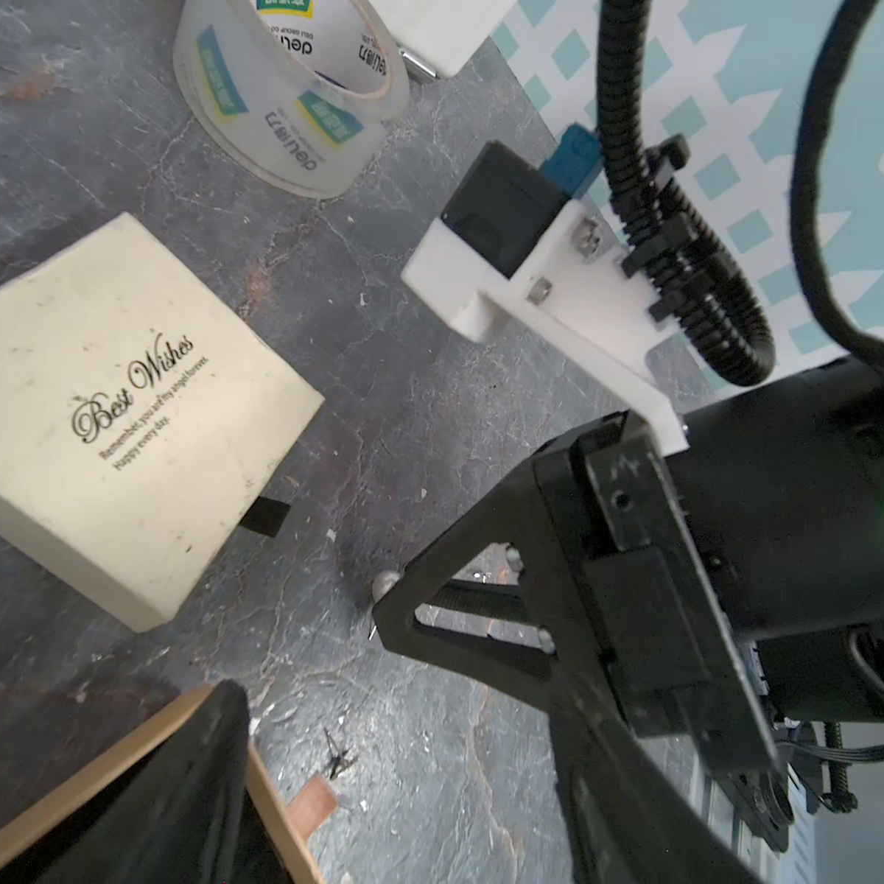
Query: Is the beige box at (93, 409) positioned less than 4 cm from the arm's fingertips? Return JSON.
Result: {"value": false}
